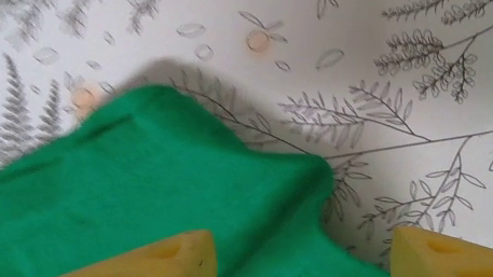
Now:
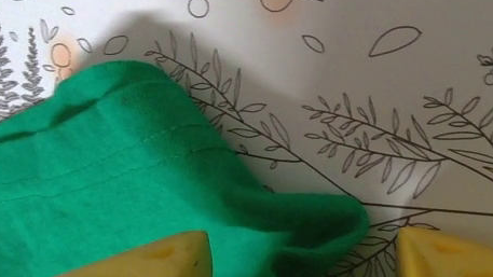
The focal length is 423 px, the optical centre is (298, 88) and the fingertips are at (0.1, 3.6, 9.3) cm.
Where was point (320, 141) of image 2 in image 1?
[291, 124]
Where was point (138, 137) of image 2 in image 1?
[166, 137]
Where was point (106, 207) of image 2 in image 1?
[125, 205]
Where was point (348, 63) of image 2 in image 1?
[304, 74]
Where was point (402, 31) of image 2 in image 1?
[333, 53]
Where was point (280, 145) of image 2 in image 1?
[264, 132]
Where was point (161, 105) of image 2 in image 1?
[184, 110]
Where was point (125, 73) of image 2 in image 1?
[154, 92]
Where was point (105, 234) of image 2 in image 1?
[119, 230]
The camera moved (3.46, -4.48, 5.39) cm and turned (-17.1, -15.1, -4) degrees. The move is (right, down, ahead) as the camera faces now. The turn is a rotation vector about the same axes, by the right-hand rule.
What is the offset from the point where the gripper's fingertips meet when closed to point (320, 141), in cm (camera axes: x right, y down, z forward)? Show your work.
Match in image 1: (291, 124)
Lens distortion: small
With the camera's turn undone = (291, 124) rotated by (17.1, 15.1, 4) degrees = (408, -2)
Parallax in y = -2 - 141 = -143 px
Pixels from centre = -2 - 88 = -90 px
Depth = (focal length * move down - pixels from centre * move ahead) / parallax = (423 * (-4.48) - (-90) * 5.39) / (-143) = (-1895.04 - (-485.1)) / (-143) = -1409.94 / (-143) = 9.9 cm
Right of the camera = (x - centre x) * depth / focal length = (320 - 298) * 9.9 / 423 = 0.5 cm
Down from the camera = (y - centre y) * depth / focal length = (141 - 88) * 9.9 / 423 = 1.2 cm
From the fingertips = (right, down, depth) - fingertips = (0.5, 1.2, 9.9) - (0.1, 3.6, 9.3) = (0.4, -2.4, 0.6) cm
Would the fingertips close on that exact spot? no
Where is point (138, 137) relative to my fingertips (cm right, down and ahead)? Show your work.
Match in image 1: (166, 137)
Lens distortion: small
With the camera's turn undone = (166, 137) rotated by (17.1, 15.1, 4) degrees = (283, 4)
Parallax in x = 283 - 138 = 145 px
Pixels from centre = 283 - 298 = -15 px
Depth = (focal length * move right - pixels from centre * move ahead) / parallax = (423 * 3.46 - (-15) * 5.39) / 145 = (1463.58 - (-80.85)) / 145 = 1544.43 / 145 = 10.7 cm
Right of the camera = (x - centre x) * depth / focal length = (138 - 298) * 10.7 / 423 = -4.0 cm
Down from the camera = (y - centre y) * depth / focal length = (137 - 88) * 10.7 / 423 = 1.2 cm
From the fingertips = (right, down, depth) - fingertips = (-4.0, 1.2, 10.7) - (0.1, 3.6, 9.3) = (-4.1, -2.4, 1.4) cm
Would the fingertips close on that exact spot? no
